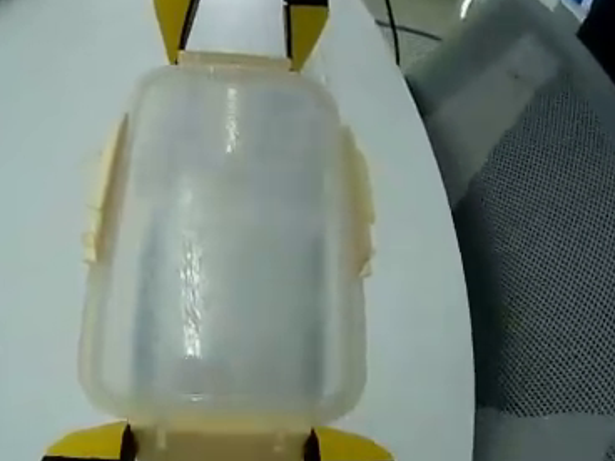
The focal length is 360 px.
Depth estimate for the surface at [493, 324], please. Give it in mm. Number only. 255
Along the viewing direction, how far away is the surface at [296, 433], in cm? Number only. 10.0
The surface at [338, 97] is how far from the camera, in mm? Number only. 309
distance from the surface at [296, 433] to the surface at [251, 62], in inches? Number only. 6.8
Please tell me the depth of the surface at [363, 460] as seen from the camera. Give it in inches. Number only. 3.3
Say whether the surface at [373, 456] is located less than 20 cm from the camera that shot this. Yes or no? Yes
